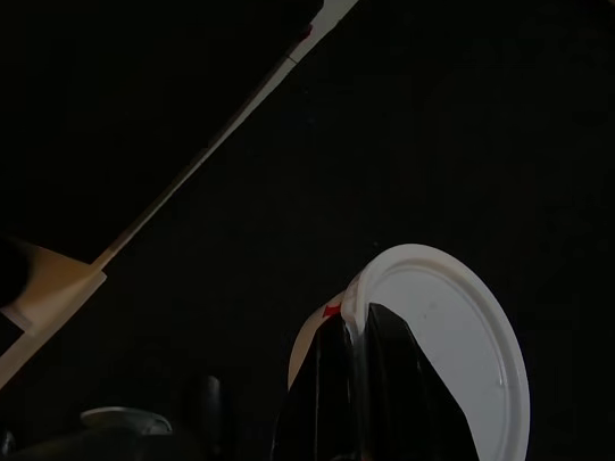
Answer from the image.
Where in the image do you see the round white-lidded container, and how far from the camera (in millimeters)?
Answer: column 465, row 364, 133mm
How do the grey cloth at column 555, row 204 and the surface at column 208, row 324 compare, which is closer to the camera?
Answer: I don't see a grey cloth.
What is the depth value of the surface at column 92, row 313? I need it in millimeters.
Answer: Approximately 681mm.
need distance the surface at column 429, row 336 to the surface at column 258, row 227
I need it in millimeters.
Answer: Approximately 582mm.
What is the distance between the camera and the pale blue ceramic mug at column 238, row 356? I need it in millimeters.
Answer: I can't spot any pale blue ceramic mug.
